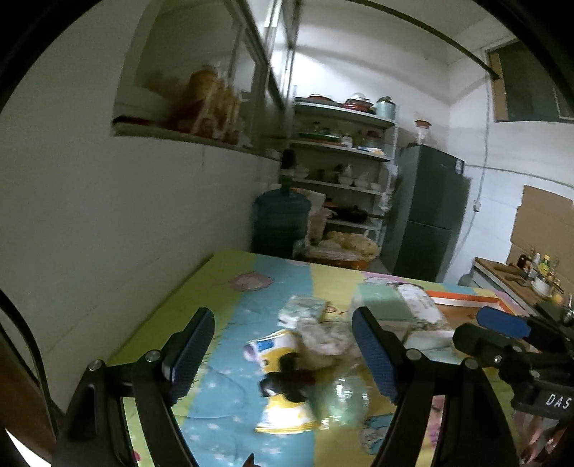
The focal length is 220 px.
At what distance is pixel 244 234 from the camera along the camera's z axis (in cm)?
90.5

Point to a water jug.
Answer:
[282,223]

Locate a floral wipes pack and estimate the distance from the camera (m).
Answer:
[423,305], 0.284 m

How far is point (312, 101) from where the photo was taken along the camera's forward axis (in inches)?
65.87

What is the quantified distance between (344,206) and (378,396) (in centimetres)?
214.0

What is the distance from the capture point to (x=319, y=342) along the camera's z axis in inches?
8.11

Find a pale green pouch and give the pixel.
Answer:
[342, 397]

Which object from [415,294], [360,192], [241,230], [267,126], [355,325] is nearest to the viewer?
[355,325]

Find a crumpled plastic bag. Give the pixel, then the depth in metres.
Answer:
(323, 341), 0.207 metres

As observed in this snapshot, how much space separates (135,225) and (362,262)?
1.053 m

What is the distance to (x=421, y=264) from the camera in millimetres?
1946

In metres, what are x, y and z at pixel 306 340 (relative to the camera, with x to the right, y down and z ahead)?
(0.022, 0.092, 0.212)

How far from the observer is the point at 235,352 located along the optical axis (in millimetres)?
255

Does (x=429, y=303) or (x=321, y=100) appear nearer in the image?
(x=429, y=303)

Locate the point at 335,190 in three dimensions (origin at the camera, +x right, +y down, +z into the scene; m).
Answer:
(0.519, -0.614, 2.175)

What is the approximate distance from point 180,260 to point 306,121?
217.1 cm

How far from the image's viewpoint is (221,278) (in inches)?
16.80

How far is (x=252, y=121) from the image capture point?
106.0 cm

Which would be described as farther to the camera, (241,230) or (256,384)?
(241,230)

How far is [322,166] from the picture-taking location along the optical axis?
2121mm

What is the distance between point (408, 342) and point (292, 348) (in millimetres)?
165

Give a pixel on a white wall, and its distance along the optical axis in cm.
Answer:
(107, 215), 18.9 cm

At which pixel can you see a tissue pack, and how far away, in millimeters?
(305, 308), 315 millimeters
